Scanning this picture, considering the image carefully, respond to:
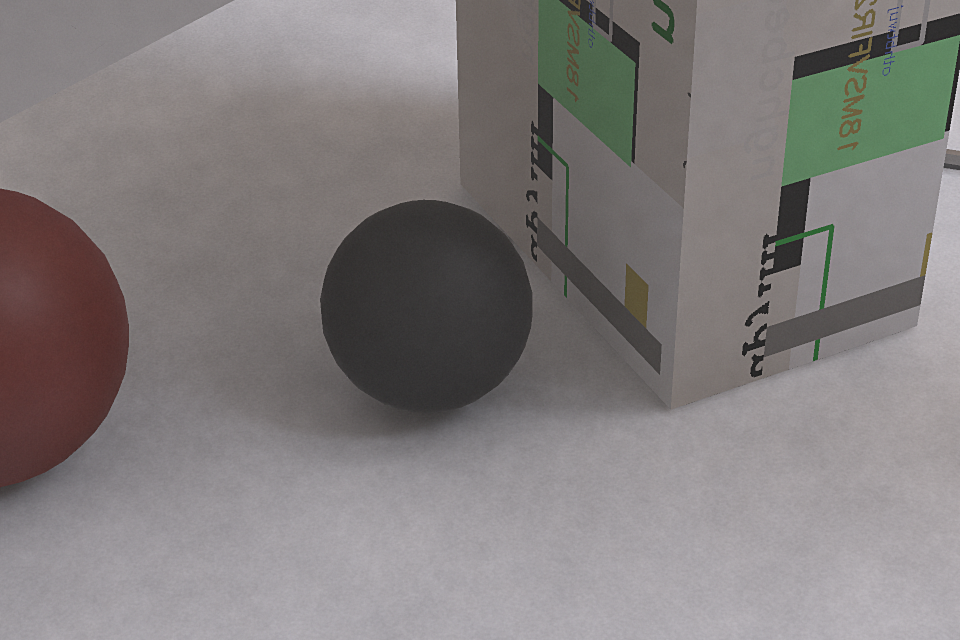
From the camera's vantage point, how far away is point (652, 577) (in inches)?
12.44

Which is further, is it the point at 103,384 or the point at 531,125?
the point at 531,125

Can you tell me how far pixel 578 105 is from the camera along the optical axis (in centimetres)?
35.3

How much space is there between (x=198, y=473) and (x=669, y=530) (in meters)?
0.093

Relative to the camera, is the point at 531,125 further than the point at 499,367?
Yes

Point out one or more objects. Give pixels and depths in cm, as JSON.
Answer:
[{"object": "ball", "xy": [426, 306], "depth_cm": 32.7}]

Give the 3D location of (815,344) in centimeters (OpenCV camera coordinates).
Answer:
(7.0, 0.5, 36.3)

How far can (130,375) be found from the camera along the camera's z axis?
0.367 meters

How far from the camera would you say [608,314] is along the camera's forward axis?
368 millimetres

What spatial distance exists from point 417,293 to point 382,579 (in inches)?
2.12

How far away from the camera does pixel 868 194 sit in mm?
346

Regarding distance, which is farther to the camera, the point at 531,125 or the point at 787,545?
the point at 531,125

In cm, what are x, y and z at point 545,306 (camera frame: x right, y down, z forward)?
(1.5, -0.3, 38.5)

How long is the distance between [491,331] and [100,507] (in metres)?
0.083

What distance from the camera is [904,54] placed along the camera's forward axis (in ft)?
1.081

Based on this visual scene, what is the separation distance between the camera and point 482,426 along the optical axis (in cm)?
35.1

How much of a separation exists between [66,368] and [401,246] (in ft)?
0.218

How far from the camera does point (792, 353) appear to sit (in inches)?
14.23
